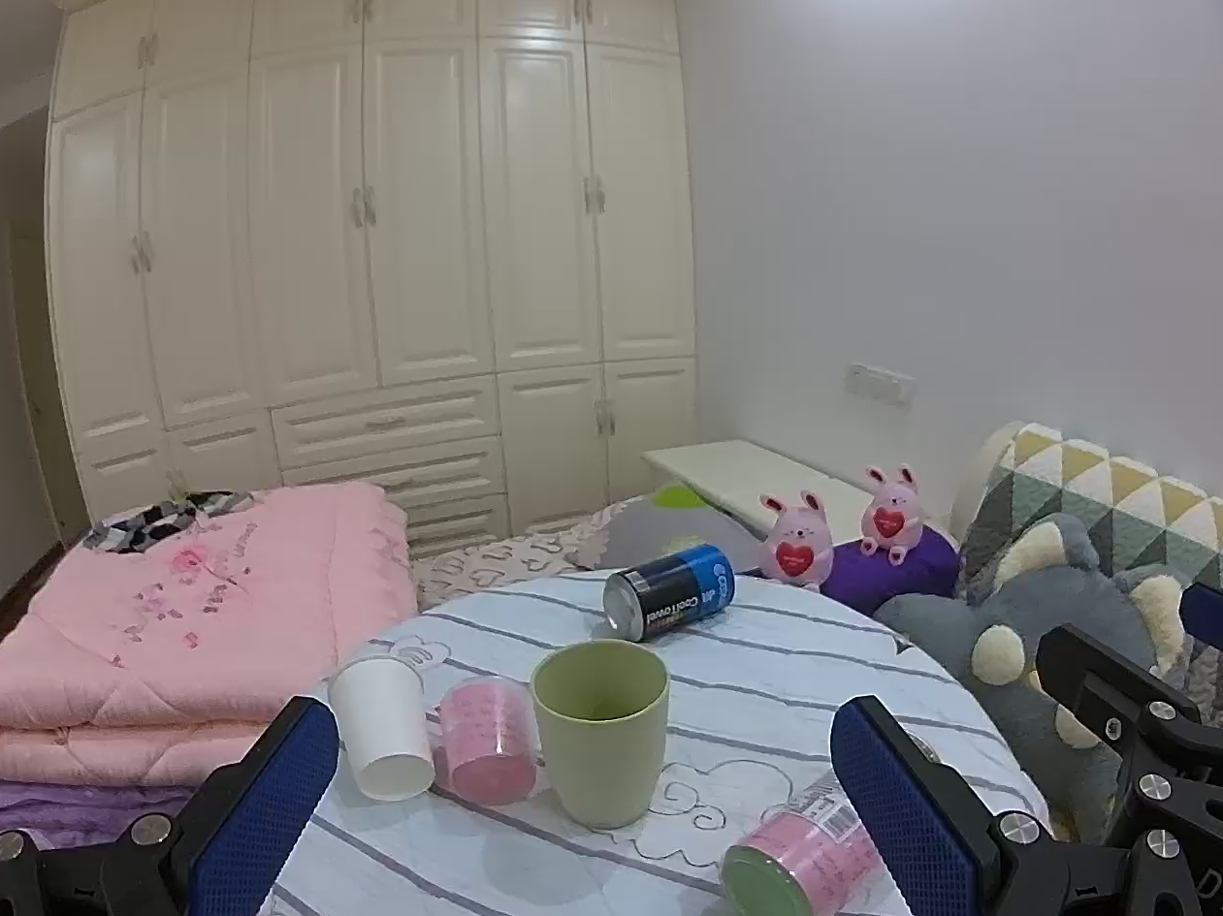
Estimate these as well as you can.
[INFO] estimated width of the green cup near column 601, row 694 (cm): 7
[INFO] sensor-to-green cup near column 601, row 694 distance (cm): 36
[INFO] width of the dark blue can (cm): 6
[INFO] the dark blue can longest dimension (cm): 12
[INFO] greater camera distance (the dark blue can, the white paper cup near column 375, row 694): dark blue can
